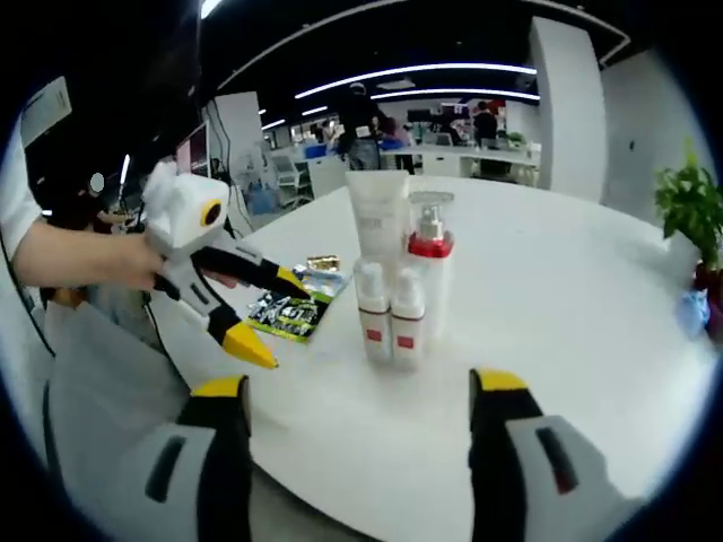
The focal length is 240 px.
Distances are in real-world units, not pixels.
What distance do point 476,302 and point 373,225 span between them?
0.19 m

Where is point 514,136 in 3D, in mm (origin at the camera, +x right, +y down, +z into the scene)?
(3069, -2649, 3387)

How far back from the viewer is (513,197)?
69.7cm

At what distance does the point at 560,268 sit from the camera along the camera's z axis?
0.33 metres

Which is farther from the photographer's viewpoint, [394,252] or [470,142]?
[470,142]

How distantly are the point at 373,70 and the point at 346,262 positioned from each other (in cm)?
493.4

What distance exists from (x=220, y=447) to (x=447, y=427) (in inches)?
7.53

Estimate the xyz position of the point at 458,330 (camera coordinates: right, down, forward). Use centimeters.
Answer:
(12.1, 7.4, 26.6)

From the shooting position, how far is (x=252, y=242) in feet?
2.00

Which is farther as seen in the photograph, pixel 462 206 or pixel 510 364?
pixel 462 206

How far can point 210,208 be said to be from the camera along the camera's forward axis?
0.17 metres

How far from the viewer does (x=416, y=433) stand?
0.17 metres

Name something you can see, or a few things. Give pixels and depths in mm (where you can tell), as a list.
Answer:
- white tube (377, 220): 208 mm
- white table (588, 305)
- red-collared pump bottle (430, 262): 193 mm

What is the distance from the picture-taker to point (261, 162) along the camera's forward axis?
11.296 ft

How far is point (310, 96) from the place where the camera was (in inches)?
159.50

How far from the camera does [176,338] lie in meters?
0.30

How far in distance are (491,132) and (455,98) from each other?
73.22 inches

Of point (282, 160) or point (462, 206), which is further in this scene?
point (282, 160)
